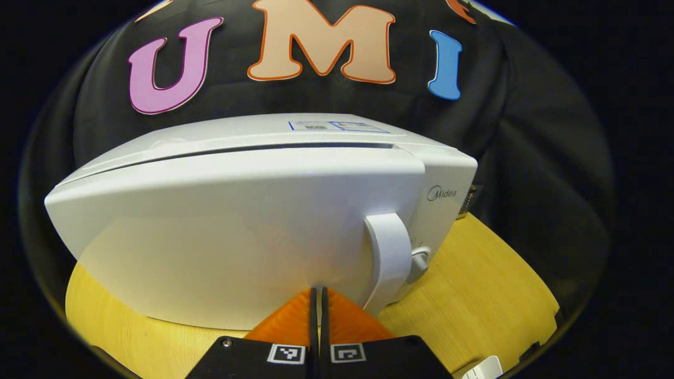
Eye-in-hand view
From the viewpoint of this photo, the spot at (458, 184) is 13.0 centimetres away.
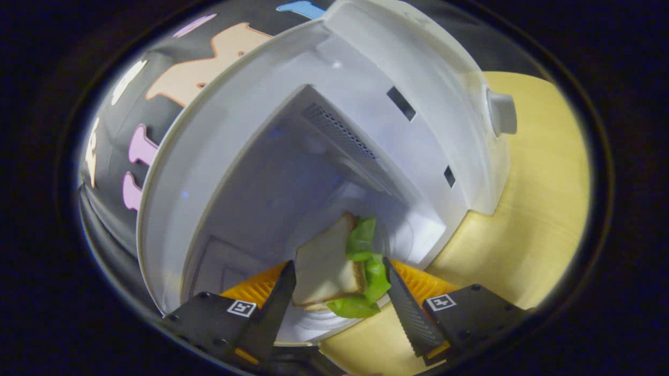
From the viewpoint of this photo, the spot at (239, 102) is 5.6 centimetres away.
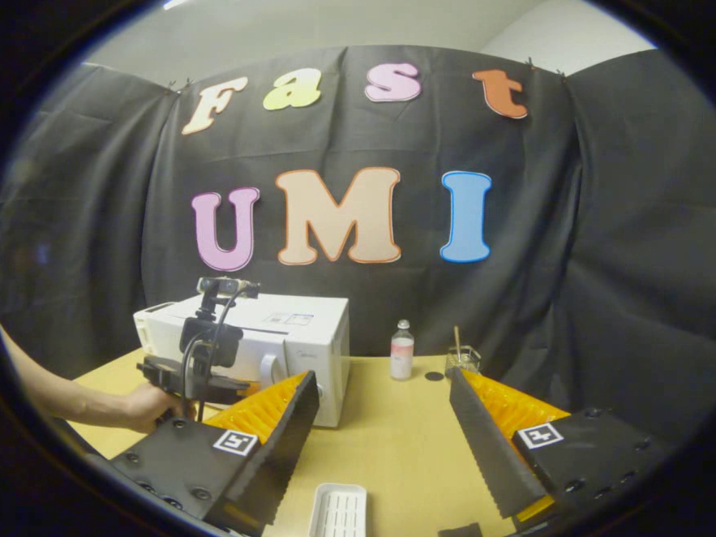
From the viewpoint of this photo, the spot at (383, 148) is 71.5 centimetres away.
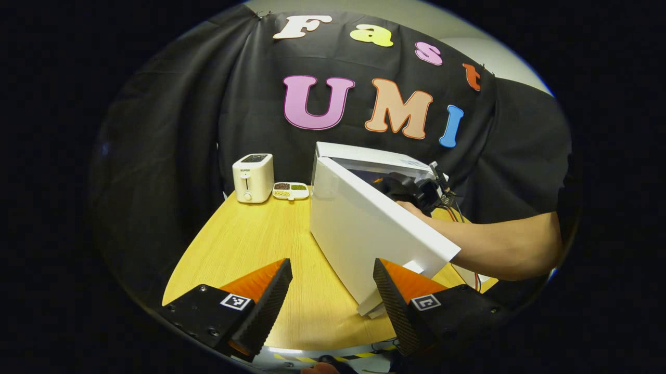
From the viewpoint of this photo, the spot at (216, 122) is 55.0 centimetres away.
